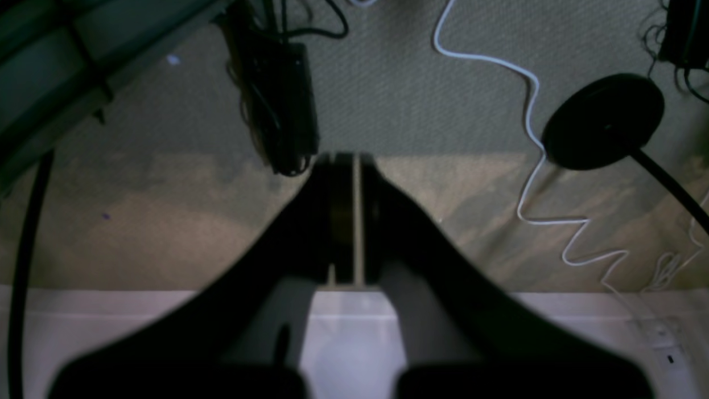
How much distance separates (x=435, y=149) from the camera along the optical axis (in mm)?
601

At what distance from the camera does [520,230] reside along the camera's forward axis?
757 millimetres

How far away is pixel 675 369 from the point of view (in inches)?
33.51

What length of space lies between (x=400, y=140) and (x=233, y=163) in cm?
32.6

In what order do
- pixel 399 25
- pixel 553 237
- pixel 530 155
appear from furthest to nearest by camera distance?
pixel 553 237 > pixel 530 155 > pixel 399 25

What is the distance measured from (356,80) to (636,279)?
1032 millimetres

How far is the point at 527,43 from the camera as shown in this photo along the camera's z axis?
18.89 inches

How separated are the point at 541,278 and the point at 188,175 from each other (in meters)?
0.956

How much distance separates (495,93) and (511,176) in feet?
0.649

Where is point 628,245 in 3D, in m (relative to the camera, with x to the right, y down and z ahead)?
(0.724, 0.120, 0.814)

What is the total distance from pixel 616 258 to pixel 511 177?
48.4cm

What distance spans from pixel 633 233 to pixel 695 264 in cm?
31.4

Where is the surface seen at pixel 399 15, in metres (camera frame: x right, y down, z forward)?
(0.065, -0.266, 0.449)

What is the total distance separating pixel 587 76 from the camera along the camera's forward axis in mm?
516

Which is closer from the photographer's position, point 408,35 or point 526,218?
point 408,35

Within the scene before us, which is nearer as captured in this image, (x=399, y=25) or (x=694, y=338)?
(x=399, y=25)

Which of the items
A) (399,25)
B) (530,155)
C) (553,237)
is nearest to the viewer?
(399,25)

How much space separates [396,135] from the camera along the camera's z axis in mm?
577

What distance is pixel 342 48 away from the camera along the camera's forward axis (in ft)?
1.556

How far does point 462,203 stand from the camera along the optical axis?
693 millimetres

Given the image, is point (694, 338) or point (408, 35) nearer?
point (408, 35)

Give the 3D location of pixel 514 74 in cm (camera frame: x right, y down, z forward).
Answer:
(26.5, -20.7, 51.2)

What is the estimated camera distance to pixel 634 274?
2.959 feet
